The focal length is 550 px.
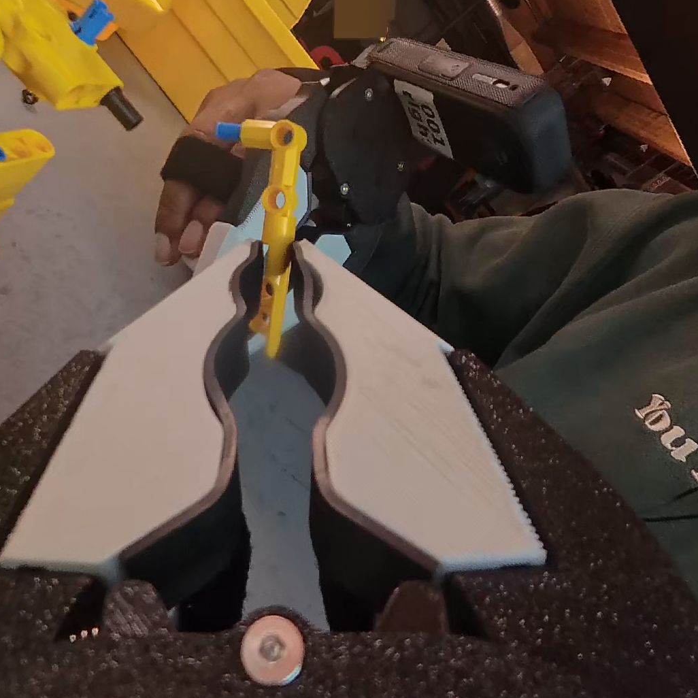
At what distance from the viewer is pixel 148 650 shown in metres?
0.053

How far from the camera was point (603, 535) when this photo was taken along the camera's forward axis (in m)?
0.073

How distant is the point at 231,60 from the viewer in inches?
16.21

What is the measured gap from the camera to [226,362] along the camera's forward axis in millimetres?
97

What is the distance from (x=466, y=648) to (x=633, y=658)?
18mm

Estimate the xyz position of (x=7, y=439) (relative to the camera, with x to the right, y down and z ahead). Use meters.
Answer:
(-0.050, 0.013, 0.074)

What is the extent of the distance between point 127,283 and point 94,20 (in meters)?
0.154

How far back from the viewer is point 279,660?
55 millimetres

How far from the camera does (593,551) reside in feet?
0.234

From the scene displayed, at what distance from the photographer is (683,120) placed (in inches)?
168.77

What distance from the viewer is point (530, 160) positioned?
21.0cm

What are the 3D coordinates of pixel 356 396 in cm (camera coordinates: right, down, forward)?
(0.0, 0.7, 8.9)

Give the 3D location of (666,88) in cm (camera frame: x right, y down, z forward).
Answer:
(225.8, -193.0, 414.7)

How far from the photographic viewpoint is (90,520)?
67mm
